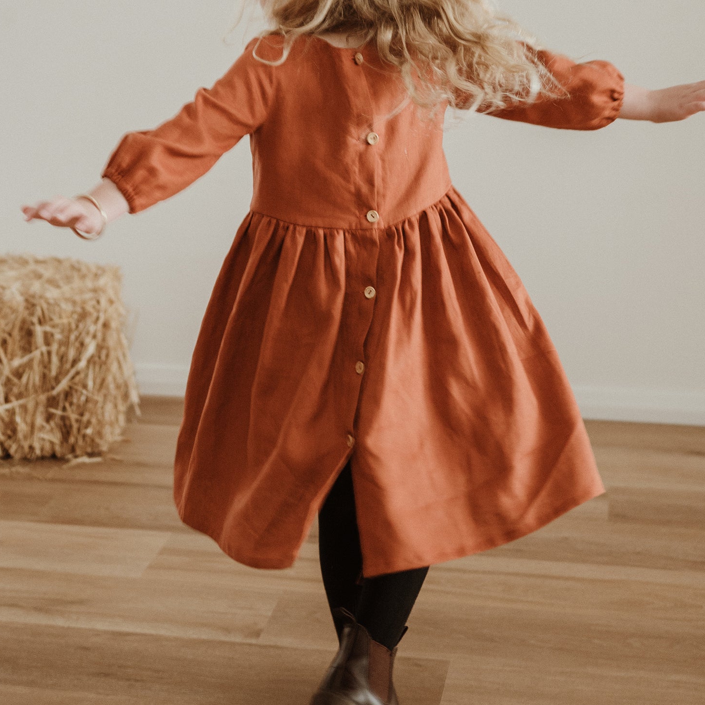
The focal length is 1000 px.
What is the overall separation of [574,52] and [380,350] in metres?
1.52

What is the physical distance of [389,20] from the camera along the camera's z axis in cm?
121

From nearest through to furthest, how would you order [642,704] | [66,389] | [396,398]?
[396,398], [642,704], [66,389]

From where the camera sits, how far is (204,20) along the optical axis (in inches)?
102

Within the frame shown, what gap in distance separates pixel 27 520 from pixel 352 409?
1.12m

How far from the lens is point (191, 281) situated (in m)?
2.79

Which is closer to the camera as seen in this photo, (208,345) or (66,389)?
(208,345)

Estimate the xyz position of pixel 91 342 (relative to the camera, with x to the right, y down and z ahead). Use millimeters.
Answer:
(-600, -22, 2288)

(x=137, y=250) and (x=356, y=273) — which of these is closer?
(x=356, y=273)

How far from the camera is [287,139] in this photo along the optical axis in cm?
123

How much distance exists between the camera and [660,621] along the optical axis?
1674 mm

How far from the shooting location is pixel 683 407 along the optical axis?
102 inches

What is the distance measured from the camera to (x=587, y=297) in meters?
2.60

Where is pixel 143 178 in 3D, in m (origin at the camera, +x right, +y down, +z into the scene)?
(-0.24, -0.20, 1.15)

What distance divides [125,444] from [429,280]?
1413 millimetres

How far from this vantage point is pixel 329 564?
1.39 m

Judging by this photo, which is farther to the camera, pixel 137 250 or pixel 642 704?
pixel 137 250

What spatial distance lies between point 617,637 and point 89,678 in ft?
2.73

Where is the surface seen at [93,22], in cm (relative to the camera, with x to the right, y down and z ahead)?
(-70, -89, 264)

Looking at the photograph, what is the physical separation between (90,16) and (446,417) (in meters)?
1.89

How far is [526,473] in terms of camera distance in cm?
126

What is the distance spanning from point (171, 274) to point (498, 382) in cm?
172

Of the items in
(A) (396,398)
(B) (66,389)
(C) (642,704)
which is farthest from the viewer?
(B) (66,389)
